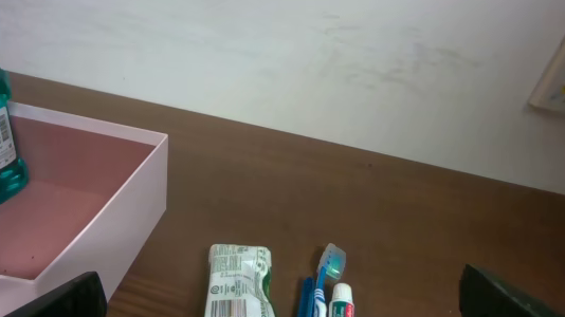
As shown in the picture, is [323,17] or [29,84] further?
[29,84]

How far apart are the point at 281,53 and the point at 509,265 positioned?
0.438m

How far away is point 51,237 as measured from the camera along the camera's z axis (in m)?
0.308

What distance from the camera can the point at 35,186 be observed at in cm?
36.3

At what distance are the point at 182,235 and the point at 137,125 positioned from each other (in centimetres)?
27.2

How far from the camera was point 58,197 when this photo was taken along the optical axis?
35.7cm

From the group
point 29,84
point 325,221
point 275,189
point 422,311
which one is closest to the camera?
point 422,311

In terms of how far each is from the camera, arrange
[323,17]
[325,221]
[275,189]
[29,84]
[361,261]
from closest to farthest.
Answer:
1. [361,261]
2. [325,221]
3. [275,189]
4. [323,17]
5. [29,84]

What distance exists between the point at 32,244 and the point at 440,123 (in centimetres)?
60.0

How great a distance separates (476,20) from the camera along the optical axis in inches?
20.70

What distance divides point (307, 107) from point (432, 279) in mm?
349

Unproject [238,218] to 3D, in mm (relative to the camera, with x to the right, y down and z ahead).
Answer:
(-51, 69, 391)

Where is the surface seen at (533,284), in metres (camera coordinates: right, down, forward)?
(0.285, 0.144, 0.395)

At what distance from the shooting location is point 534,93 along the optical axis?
0.564 m

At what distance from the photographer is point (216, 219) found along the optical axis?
0.381m

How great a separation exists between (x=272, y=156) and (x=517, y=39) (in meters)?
0.412

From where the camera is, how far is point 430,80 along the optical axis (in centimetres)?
57.2

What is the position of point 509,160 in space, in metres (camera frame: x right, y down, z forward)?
(0.402, 0.003, 0.621)

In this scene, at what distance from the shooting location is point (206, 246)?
34.1 cm

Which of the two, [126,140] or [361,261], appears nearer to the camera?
[126,140]

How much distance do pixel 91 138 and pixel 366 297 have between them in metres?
0.311

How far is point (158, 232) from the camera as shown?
1.127 ft
